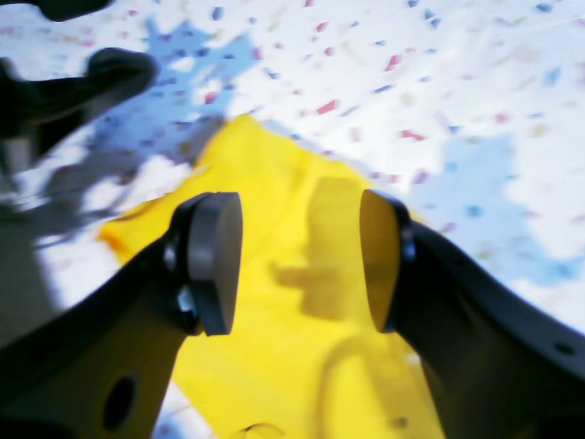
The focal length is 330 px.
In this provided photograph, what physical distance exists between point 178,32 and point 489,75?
28.9 centimetres

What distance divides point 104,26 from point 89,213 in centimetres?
20.5

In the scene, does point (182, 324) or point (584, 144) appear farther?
point (584, 144)

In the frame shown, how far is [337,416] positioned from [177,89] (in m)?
0.316

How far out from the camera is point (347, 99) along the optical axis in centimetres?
28.1

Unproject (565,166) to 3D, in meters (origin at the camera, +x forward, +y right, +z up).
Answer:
(0.228, 0.190, 0.037)

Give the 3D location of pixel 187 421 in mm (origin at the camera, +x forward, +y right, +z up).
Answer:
(271, -85, -164)

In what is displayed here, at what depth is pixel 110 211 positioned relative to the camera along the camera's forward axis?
1.061 feet

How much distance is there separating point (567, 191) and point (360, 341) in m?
0.177

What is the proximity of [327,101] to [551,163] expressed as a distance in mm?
173

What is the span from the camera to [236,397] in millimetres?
258

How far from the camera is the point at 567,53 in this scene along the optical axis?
23.7cm

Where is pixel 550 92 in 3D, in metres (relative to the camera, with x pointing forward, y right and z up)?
(0.237, 0.186, 0.091)

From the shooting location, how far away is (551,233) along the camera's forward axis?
0.224 m

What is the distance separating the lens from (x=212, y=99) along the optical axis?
1.035 feet

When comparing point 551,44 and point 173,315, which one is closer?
point 173,315

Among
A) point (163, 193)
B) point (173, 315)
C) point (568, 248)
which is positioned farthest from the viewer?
point (163, 193)

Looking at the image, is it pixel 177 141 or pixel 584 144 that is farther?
pixel 177 141

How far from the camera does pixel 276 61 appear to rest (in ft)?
1.000

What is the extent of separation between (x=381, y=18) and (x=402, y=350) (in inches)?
10.63

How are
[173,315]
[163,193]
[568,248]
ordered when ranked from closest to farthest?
[173,315] → [568,248] → [163,193]

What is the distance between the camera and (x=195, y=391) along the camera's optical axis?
26.6 cm

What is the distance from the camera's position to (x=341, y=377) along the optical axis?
0.240 metres
